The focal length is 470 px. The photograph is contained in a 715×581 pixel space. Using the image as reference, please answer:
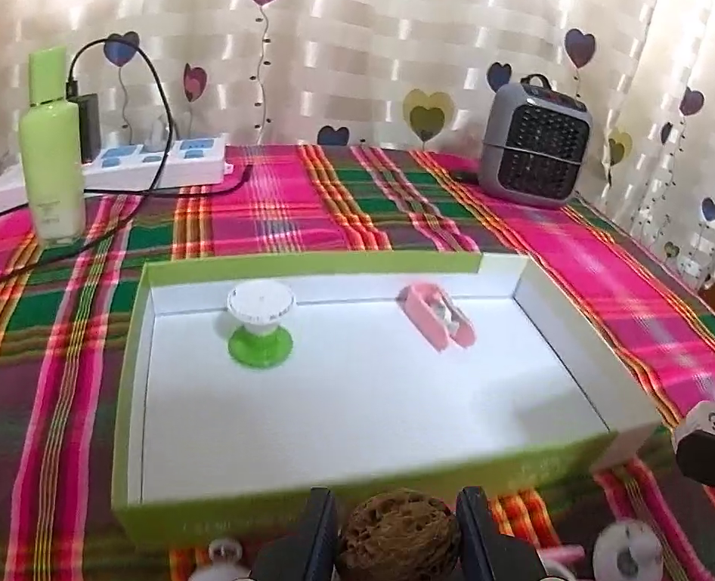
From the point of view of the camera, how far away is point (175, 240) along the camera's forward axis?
323 millimetres

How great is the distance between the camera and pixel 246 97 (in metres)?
0.522

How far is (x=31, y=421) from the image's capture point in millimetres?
179

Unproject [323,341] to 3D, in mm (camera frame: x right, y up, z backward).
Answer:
(-19, -27, -250)

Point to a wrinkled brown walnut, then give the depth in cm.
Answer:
[396,544], 9.1 cm

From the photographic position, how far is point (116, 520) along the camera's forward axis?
0.148 metres

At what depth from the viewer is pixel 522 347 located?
10.61 inches

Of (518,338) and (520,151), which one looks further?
(520,151)

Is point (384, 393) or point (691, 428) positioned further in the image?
point (384, 393)

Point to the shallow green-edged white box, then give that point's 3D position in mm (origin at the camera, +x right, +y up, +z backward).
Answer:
[215,512], at (-48, -70, -134)

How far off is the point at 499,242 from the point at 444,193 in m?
0.107

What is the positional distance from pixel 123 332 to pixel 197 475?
104mm

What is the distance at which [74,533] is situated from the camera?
140 mm

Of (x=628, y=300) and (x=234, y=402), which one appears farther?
(x=628, y=300)

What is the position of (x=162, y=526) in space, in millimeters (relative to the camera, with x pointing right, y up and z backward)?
(-68, -76, -133)

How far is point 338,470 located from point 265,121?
478mm

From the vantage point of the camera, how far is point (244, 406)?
0.206 m

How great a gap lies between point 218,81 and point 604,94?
1.737 ft

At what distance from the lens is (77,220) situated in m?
0.314
